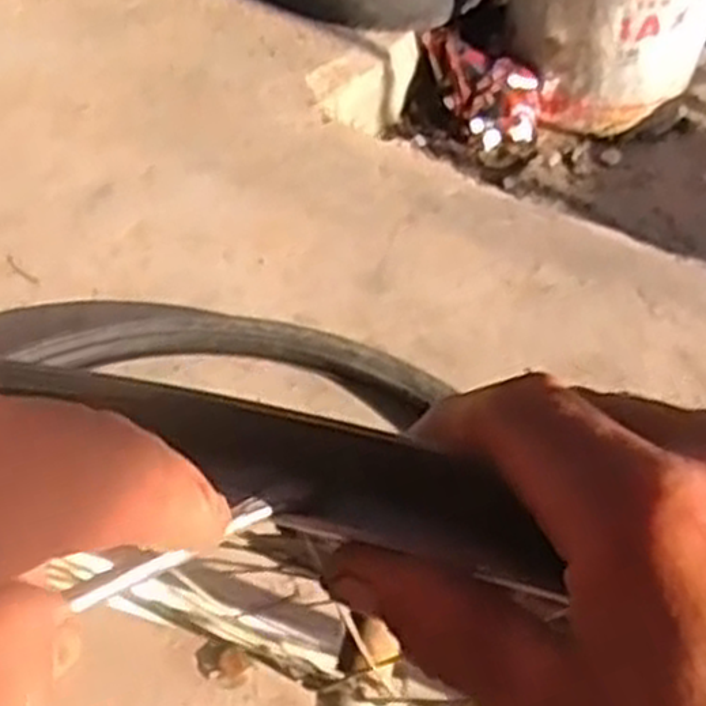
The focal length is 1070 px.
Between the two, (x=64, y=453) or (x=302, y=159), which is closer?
(x=64, y=453)

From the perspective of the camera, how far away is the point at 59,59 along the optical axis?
3.937 feet

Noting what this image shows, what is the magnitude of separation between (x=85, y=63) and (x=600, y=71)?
0.710m

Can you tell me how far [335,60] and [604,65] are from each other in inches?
14.91

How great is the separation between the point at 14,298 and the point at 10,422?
0.866 metres

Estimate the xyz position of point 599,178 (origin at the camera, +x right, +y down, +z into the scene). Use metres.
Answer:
(0.346, -0.246, 1.549)

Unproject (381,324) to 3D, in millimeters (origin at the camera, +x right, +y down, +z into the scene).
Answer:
(25, -26, 983)

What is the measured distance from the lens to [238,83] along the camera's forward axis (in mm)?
1284

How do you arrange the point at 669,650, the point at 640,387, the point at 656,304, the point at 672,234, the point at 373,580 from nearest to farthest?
1. the point at 669,650
2. the point at 373,580
3. the point at 640,387
4. the point at 656,304
5. the point at 672,234

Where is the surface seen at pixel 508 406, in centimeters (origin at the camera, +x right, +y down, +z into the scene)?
(3.3, 1.1, 23.0)

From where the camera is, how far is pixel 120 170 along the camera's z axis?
1.074 metres

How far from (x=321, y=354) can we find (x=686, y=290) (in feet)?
1.344

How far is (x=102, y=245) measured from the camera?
995mm

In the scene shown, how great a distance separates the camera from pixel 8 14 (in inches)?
48.95

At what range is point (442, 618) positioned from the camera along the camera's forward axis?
22.9 centimetres

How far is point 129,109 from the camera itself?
1.170 m

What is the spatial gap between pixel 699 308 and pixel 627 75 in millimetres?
581

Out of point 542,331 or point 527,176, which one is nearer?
point 542,331

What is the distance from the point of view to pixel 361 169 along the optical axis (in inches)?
45.74

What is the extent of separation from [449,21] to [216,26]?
380 millimetres

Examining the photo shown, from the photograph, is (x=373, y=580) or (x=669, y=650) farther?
(x=373, y=580)

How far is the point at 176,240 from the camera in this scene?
1.029 meters

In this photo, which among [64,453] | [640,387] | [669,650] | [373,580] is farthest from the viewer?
[640,387]
